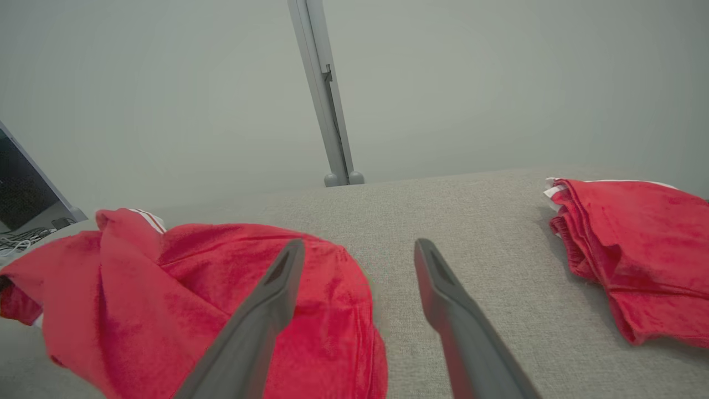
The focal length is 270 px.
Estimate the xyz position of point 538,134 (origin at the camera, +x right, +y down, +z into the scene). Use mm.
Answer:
(437, -207, 635)

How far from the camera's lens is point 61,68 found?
0.67m

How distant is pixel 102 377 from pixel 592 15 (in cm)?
85.3

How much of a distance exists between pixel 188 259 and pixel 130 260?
50 millimetres

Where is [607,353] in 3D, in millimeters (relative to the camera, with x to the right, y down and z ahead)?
(166, 85, 170)

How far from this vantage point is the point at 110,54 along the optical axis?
0.64 m

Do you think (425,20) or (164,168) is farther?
(164,168)

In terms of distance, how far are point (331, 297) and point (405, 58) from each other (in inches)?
22.05

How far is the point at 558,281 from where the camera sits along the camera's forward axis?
0.22 meters

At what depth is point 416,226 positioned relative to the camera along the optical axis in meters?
0.31

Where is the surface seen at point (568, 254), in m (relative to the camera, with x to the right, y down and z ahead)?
(0.181, 0.027, 0.225)

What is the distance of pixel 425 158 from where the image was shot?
0.71m

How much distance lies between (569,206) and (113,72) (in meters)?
0.97

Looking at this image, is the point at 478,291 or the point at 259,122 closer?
the point at 478,291

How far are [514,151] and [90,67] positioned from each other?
108.4 centimetres

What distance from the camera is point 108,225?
0.29 meters

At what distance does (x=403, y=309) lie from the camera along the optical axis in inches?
8.67

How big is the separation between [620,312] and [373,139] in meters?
0.60

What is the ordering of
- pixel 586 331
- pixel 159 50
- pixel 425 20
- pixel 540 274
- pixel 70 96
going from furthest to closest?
pixel 70 96 > pixel 159 50 > pixel 425 20 > pixel 540 274 > pixel 586 331

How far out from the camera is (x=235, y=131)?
72.7 centimetres

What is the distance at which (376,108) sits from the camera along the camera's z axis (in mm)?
647

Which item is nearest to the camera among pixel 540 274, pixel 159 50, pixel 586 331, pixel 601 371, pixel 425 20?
pixel 601 371

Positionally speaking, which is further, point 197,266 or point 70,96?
point 70,96
